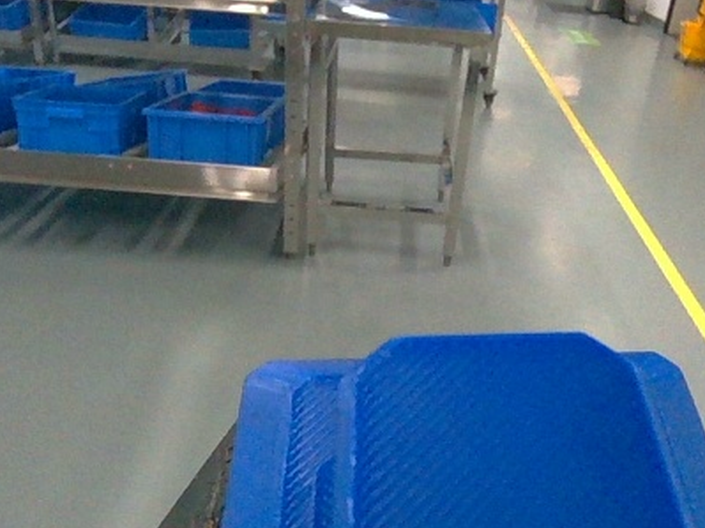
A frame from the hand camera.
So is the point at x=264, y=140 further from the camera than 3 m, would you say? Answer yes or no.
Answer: No.
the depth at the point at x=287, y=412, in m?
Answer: 0.075 m.
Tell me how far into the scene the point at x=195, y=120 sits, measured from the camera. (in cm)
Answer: 208.2 cm.
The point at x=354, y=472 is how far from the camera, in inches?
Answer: 2.5 in.
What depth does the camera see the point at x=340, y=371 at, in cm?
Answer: 7.7 cm.
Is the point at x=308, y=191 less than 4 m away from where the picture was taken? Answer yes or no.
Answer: Yes.
